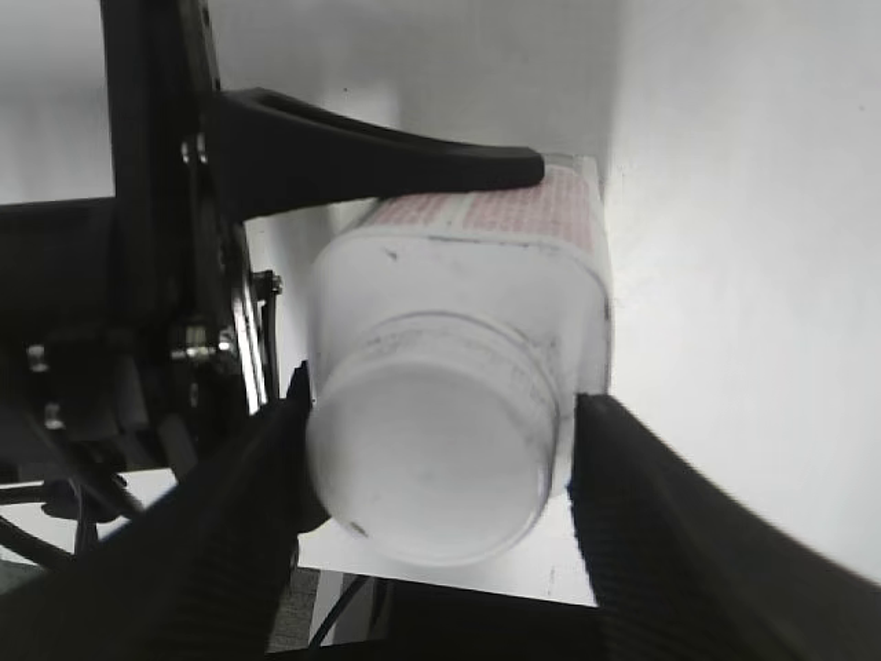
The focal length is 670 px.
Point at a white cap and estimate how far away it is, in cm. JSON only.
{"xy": [434, 475], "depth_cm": 9.6}
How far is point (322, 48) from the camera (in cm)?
19.8
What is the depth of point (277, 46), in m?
0.200
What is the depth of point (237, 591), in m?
0.087
